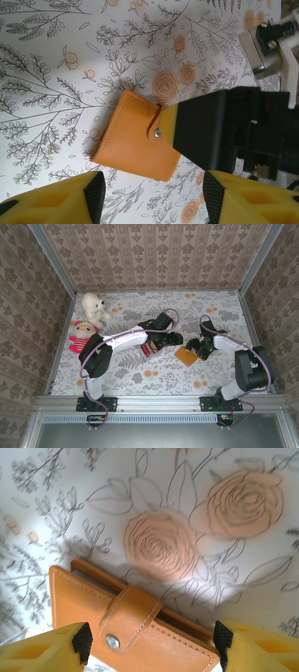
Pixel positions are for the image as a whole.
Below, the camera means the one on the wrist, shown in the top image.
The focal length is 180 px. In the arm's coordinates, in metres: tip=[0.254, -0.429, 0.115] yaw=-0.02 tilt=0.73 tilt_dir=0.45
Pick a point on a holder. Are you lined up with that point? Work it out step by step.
Holder: pixel (133, 142)
Where the gripper would land if lowered vertically: (88, 137)
Offset right in the picture ≈ 0.039 m
Offset up in the picture ≈ -0.009 m
Picture right, in the arm's axes = (cos(yaw), sin(yaw)) = (cos(-0.02), sin(-0.02)) = (1.000, -0.020)
Picture up, in the arm's axes = (-sin(yaw), cos(yaw)) = (0.020, 1.000)
Move = offset right × picture right + offset up × picture up = 0.039 × (1.000, -0.020) + (-0.009) × (0.020, 1.000) = (0.039, -0.010) m
Goal = tip + move = (0.254, -0.429) + (0.039, -0.010) = (0.293, -0.439) m
Length of the move = √(0.039² + (-0.010)²) = 0.040 m
Lined up (within 0.02 m)? 0.040 ≥ 0.02, so no
